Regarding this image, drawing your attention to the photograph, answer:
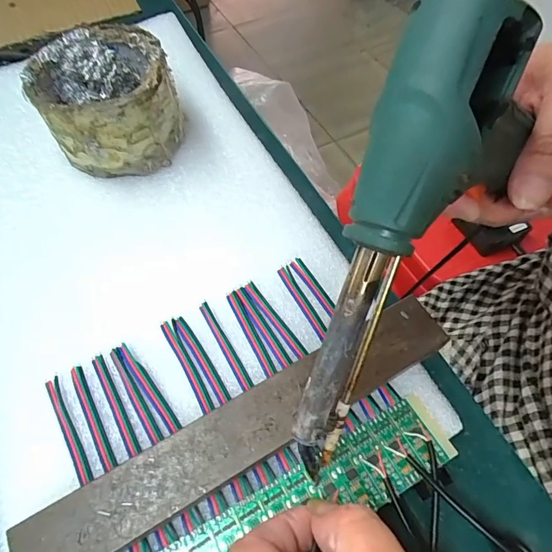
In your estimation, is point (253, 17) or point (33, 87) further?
point (253, 17)

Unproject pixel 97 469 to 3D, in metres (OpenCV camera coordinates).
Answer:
(-0.084, 0.091, 0.187)

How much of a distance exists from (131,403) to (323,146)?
1.251 metres

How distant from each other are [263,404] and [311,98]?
1.485 meters

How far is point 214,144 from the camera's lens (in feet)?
0.952

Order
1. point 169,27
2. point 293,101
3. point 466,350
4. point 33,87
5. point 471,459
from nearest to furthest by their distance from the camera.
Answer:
point 471,459 → point 33,87 → point 466,350 → point 169,27 → point 293,101

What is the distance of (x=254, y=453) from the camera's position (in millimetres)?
174

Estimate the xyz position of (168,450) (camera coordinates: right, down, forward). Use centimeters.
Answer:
(-4.7, 7.7, 17.5)

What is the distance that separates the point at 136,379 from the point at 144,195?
4.95 inches

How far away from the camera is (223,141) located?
0.290m

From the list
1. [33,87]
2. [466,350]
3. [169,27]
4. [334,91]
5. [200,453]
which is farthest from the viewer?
[334,91]

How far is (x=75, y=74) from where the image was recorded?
0.233 meters

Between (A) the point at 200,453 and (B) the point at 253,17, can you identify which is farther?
(B) the point at 253,17

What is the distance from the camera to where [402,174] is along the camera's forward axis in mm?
137

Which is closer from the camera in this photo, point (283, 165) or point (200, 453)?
point (200, 453)

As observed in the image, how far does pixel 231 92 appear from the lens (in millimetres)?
317

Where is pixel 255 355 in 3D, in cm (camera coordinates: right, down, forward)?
(-1.1, 4.2, 21.2)

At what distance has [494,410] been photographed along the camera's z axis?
0.246 metres

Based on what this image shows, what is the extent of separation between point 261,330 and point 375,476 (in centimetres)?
9.0

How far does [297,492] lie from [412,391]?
2.95 inches

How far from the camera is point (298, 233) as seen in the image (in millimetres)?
249

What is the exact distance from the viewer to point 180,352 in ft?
0.696
